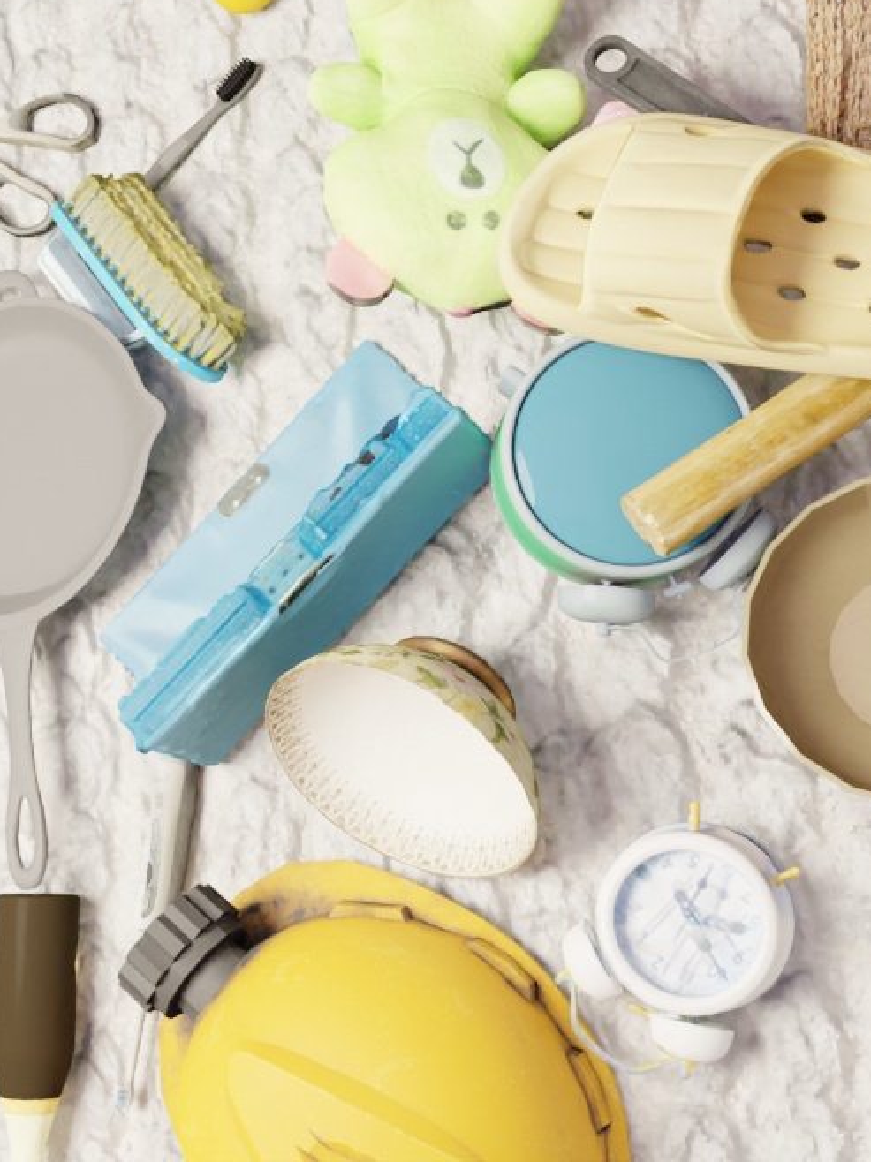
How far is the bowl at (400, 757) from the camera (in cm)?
78.9
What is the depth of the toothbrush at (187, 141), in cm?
95.0
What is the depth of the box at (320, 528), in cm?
84.1
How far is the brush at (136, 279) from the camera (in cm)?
91.3
